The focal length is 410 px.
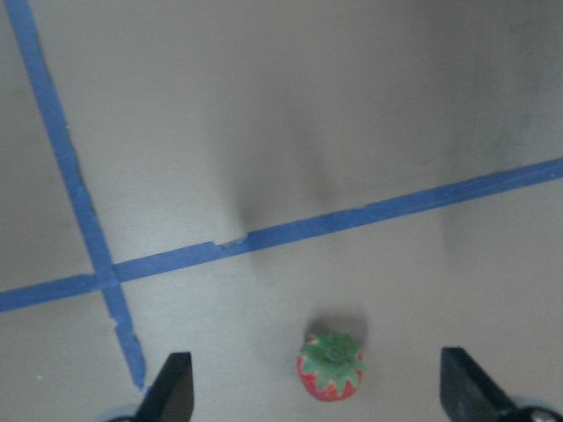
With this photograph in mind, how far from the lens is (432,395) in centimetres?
22.0

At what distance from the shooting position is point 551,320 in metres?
0.21

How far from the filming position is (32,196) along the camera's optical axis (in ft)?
0.62

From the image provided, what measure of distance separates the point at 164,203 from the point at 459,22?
0.16 metres

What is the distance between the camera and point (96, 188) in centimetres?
18.9

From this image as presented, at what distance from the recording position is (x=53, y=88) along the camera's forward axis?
0.18 m

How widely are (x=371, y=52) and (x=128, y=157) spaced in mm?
119

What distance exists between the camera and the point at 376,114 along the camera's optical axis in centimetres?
18.7

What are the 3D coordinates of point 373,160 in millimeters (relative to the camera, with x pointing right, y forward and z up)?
(42, 191, 24)

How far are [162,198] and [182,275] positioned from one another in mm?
39

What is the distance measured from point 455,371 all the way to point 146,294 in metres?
0.14

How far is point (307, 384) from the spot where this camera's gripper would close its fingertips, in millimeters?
37

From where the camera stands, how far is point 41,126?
0.18 metres

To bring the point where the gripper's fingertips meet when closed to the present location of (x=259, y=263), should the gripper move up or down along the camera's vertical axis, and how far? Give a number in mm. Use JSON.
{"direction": "up", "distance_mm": 33}

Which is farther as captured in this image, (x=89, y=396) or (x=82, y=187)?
(x=89, y=396)

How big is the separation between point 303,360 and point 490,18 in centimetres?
17.5

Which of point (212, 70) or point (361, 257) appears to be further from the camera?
point (361, 257)

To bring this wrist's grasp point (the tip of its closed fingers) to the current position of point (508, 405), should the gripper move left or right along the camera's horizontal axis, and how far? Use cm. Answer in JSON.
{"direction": "right", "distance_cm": 4.9}

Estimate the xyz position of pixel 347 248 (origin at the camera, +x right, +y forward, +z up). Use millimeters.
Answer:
(32, 200, -18)

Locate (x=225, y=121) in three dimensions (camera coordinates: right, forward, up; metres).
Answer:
(-0.026, 0.185, 0.041)

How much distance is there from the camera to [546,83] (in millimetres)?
187

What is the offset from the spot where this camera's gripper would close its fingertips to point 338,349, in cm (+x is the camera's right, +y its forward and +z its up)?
(1.4, 2.9, -0.6)

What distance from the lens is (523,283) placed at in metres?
0.21

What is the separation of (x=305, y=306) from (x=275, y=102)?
0.330 feet
